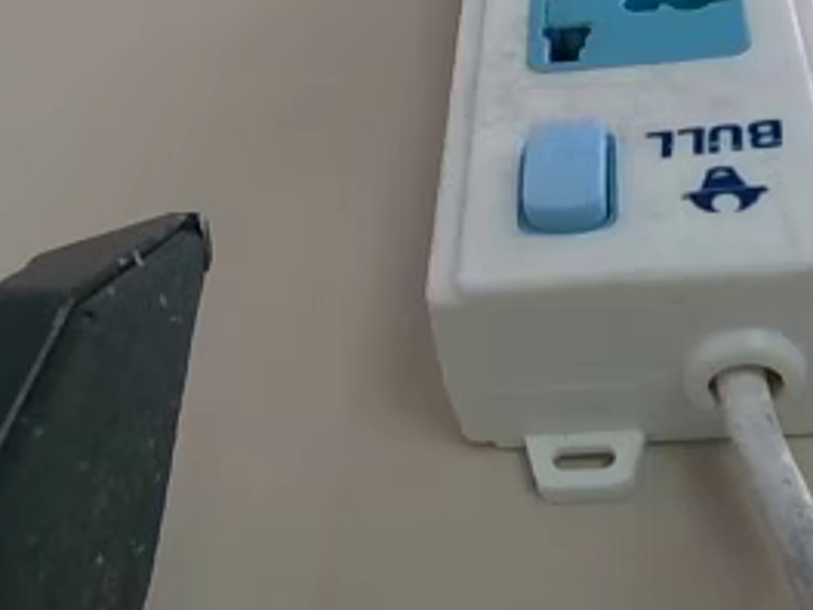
[request] Where should a robot be, left or right of the power strip, to pull it away from the side edge of the picture it's nearest?
[reply] left
[request] To centre the power strip in the photo, should the camera be panned left or right?
[reply] right
